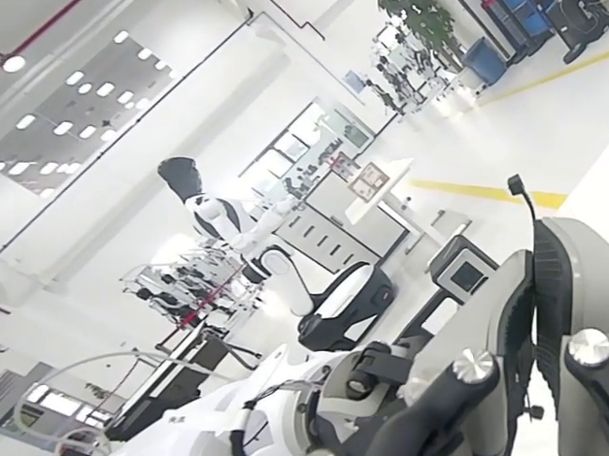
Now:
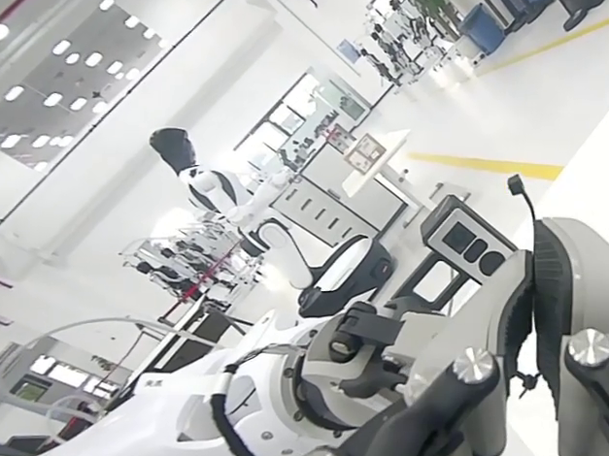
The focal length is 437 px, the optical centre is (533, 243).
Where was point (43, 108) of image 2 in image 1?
[53, 136]
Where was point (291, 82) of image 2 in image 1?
[297, 112]
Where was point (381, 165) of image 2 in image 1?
[384, 193]
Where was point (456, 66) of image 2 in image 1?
[458, 96]
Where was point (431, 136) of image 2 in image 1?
[433, 163]
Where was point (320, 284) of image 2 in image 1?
[320, 311]
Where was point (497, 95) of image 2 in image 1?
[499, 124]
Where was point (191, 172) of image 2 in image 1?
[197, 199]
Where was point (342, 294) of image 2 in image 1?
[342, 321]
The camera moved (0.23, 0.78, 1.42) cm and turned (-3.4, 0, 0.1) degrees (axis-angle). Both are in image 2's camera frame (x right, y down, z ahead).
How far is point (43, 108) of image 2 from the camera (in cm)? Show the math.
Same point in image 1: (53, 136)
Lens distortion: small
Corrected for the turn = (53, 136) rotated by (3.4, 0, -0.1) degrees = (45, 109)
Parallax in x = 45 - 43 = 2 px, too small to triangulate
Depth by eye ≈ 531.3 cm
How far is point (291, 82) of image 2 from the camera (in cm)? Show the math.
Same point in image 1: (297, 112)
Lens distortion: small
Corrected for the turn = (297, 112) rotated by (3.4, 0, -0.1) degrees = (292, 84)
Parallax in y = 84 - 82 = 2 px, too small to triangulate
Depth by eye ≈ 601.7 cm
